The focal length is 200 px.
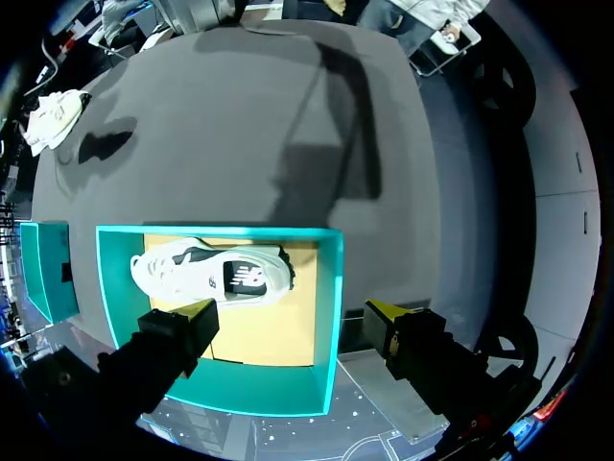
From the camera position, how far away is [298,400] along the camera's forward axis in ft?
0.833

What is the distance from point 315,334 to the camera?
346 millimetres

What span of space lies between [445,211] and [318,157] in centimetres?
118.8

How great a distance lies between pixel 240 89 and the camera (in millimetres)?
349

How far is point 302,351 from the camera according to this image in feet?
1.164

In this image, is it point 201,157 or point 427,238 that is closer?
point 201,157

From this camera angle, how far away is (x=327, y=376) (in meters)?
0.229

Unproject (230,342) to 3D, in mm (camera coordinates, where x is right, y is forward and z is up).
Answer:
(-138, 344, -224)

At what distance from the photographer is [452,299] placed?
109.2 centimetres

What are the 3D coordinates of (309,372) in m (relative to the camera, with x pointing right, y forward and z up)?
(0.019, 0.334, -0.284)

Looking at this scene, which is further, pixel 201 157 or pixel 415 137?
pixel 415 137

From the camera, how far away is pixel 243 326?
347 mm

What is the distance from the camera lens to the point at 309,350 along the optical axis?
1.168 feet

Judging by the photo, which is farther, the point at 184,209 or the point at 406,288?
the point at 406,288

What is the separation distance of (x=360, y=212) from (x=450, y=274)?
1.214 m

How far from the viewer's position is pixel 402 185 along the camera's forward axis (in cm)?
37.4

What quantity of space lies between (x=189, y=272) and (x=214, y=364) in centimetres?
23.2

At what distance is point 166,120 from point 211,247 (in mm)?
315

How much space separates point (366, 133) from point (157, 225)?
464 mm

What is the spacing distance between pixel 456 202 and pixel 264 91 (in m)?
1.401

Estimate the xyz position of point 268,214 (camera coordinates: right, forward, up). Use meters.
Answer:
(-0.056, 0.356, 0.027)
